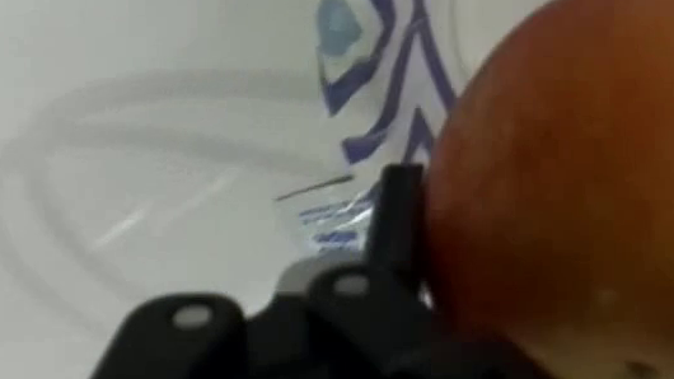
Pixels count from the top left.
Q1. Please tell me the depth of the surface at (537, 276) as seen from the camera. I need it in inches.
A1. Approximately 4.9 inches.

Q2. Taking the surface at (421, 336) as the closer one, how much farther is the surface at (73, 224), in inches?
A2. 6.4 inches, approximately.

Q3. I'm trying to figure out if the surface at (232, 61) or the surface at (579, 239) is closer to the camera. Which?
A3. The surface at (579, 239).

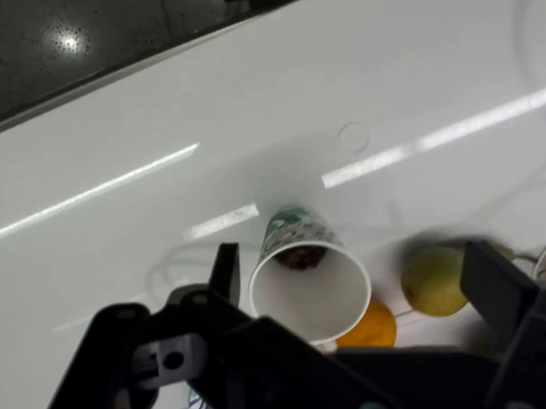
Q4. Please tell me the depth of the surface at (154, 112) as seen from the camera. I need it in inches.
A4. Approximately 14.4 inches.

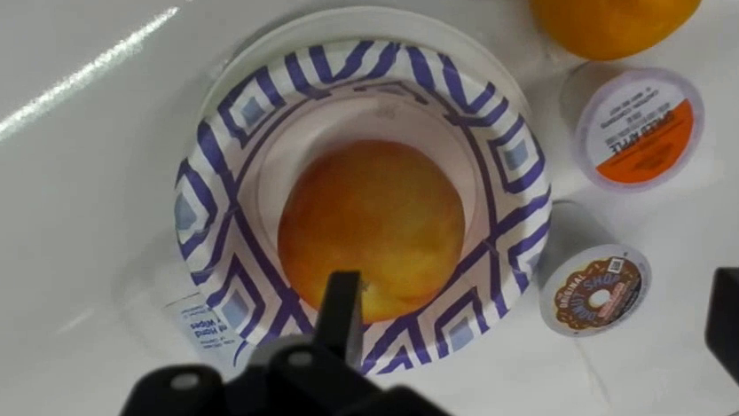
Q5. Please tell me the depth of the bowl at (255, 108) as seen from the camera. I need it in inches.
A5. Approximately 9.5 inches.

